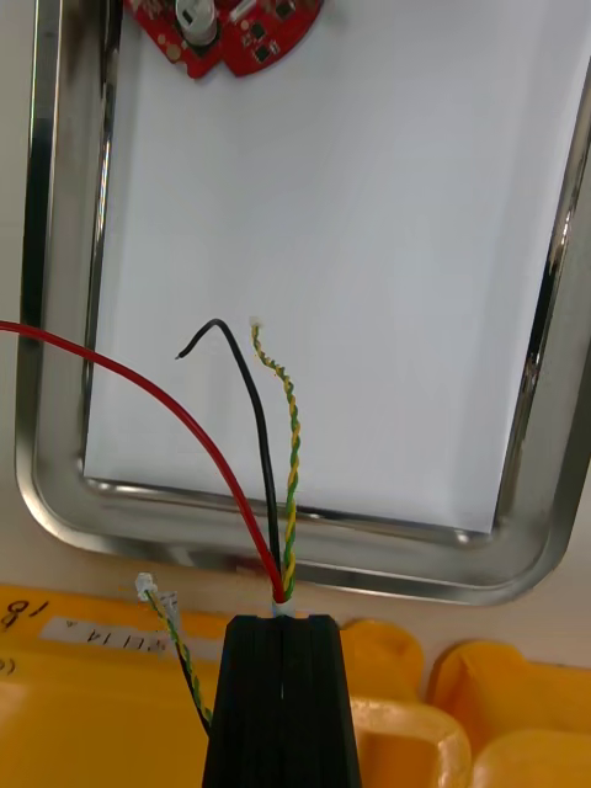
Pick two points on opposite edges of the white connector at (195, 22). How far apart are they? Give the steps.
Physical size ≈ 1.5 cm
Endpoints: (179, 22), (216, 22)
Apparent size = 216 - 179 = 37 px
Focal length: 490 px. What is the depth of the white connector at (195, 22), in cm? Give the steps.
Distance = focal length × physical size / apparent size = 490 × 1.5 / 37 = 19.9 cm
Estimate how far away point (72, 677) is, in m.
0.20
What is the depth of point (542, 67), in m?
0.21
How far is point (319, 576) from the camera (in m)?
0.23
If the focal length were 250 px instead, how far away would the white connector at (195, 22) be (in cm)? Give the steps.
Distance = focal length × physical size / apparent size = 250 × 1.5 / 37 = 10.1 cm
